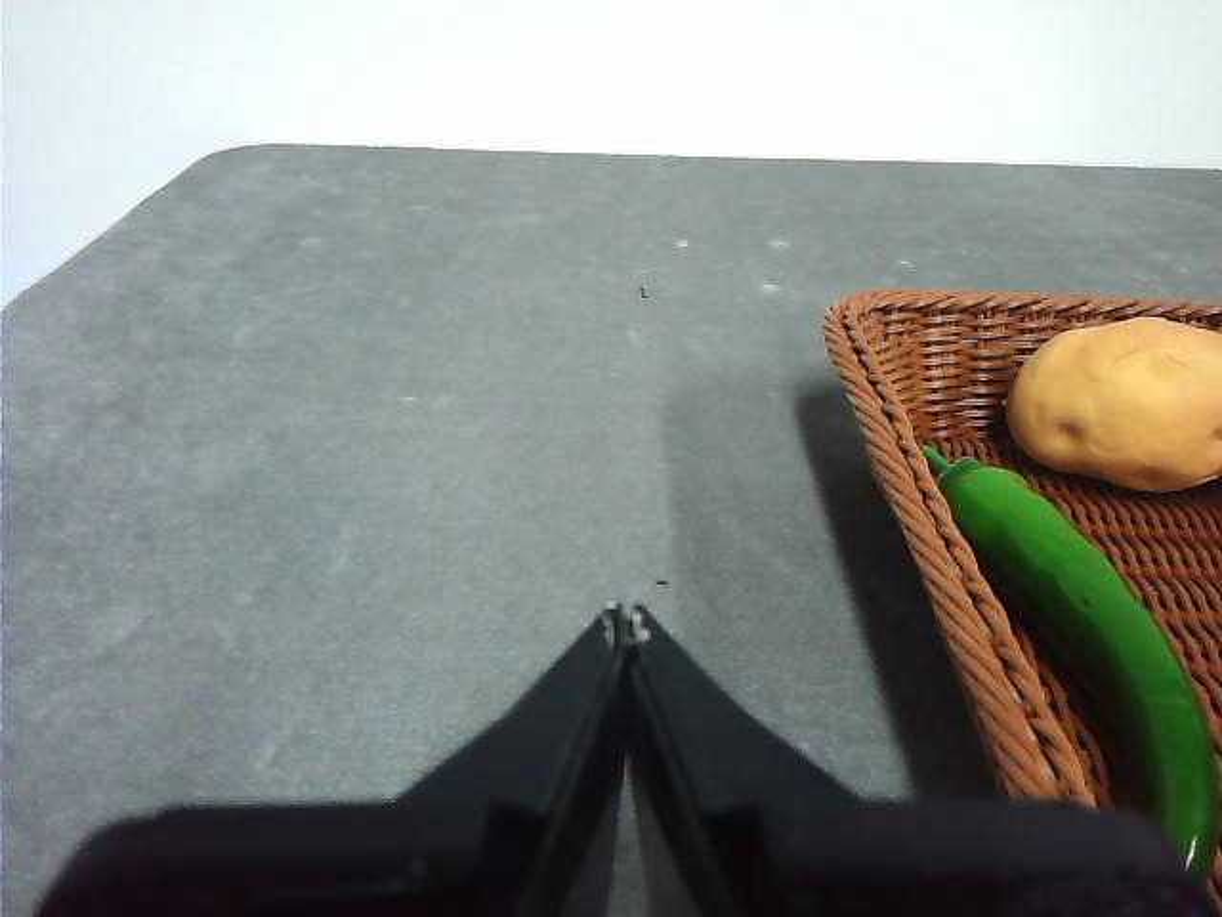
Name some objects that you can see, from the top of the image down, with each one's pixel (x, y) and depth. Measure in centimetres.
- brown wicker basket: [915, 367], 36.6 cm
- yellow potato: [1135, 404], 30.4 cm

